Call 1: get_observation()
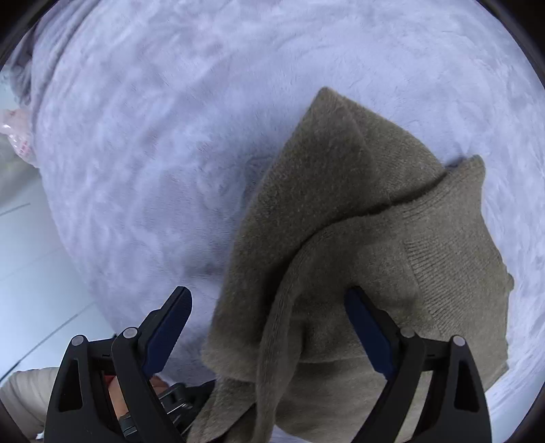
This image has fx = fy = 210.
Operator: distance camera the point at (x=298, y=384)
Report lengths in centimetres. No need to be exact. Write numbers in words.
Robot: Thirteen centimetres.
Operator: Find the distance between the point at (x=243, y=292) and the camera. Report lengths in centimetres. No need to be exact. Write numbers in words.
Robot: Ten centimetres.
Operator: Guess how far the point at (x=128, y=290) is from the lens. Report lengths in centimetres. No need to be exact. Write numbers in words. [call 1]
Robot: Nineteen centimetres.
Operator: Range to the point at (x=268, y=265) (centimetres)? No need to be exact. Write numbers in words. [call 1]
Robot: Ten centimetres.
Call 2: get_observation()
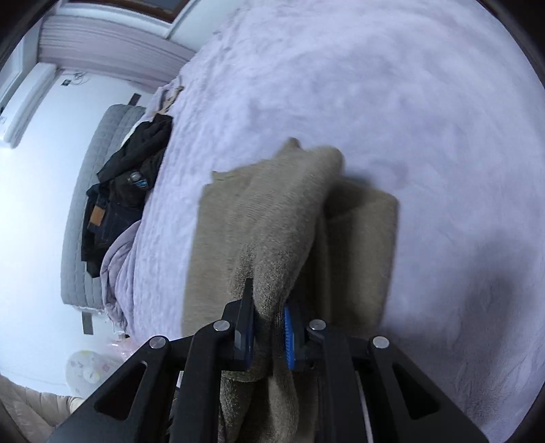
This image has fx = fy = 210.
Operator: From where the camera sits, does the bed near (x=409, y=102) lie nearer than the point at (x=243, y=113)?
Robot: Yep.
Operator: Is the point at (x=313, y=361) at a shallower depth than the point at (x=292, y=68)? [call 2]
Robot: Yep.
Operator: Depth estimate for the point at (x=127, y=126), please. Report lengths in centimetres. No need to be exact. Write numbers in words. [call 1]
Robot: Thirteen centimetres.
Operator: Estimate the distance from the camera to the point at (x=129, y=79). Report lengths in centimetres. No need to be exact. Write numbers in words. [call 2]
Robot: One hundred thirty-five centimetres.
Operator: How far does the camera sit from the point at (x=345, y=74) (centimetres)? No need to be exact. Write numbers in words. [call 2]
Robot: Seventeen centimetres.
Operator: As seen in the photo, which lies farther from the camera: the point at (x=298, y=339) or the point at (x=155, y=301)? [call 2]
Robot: The point at (x=155, y=301).
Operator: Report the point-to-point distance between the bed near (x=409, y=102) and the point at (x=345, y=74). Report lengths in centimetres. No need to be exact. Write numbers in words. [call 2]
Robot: Eight centimetres.
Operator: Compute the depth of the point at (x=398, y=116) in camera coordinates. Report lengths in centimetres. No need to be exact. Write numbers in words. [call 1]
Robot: Nine centimetres.
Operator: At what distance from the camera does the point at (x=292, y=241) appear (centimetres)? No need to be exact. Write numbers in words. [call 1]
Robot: Ten centimetres.
